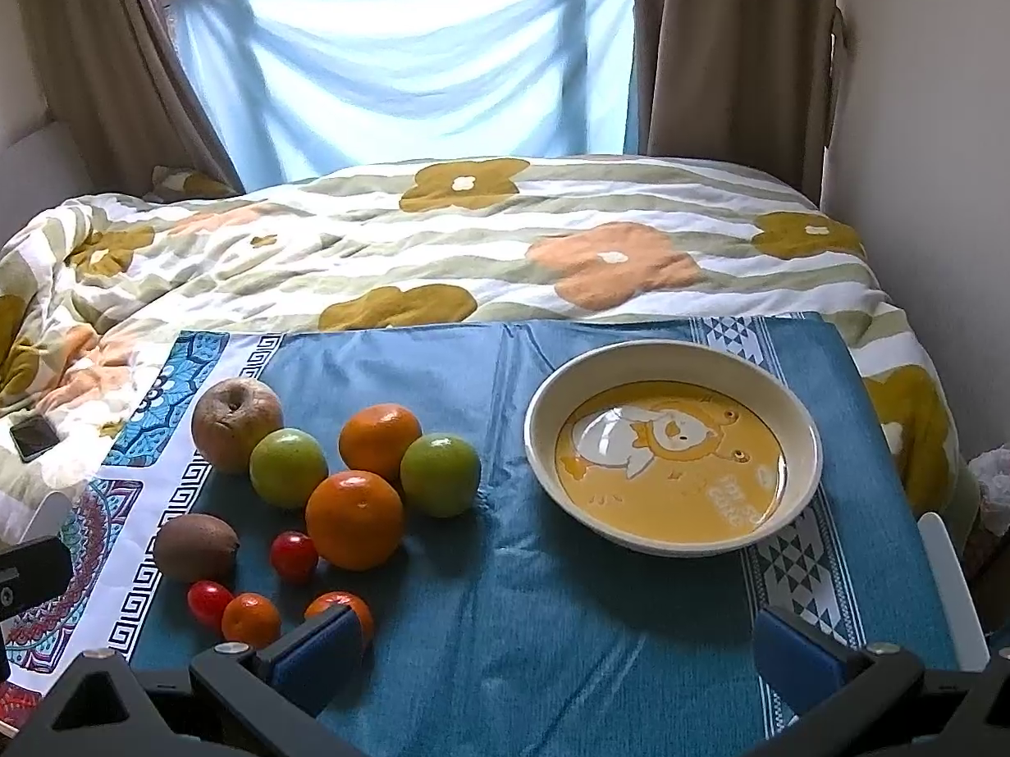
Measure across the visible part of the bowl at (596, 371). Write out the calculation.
Actual size: about 20.0 cm
Opposite edges: (527, 412), (817, 485)
Size in the image = sqrt((817 - 527)^2 + (485 - 412)^2) = 299 px
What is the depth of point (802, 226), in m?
1.080
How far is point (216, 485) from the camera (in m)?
0.427
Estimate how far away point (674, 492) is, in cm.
40.4
